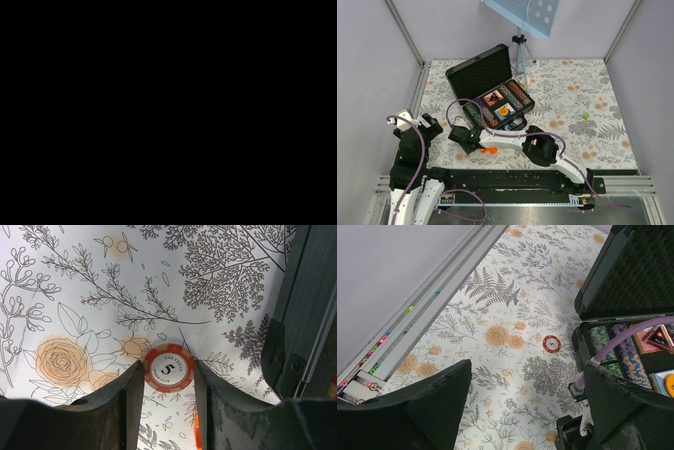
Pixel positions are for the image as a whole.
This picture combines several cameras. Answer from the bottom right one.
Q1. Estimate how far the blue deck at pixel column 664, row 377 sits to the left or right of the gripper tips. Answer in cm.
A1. right by 27 centimeters

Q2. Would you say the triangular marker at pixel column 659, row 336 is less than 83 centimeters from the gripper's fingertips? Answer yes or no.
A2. yes

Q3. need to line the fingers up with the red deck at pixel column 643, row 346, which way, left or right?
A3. right

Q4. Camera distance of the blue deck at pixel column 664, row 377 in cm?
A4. 39 centimeters

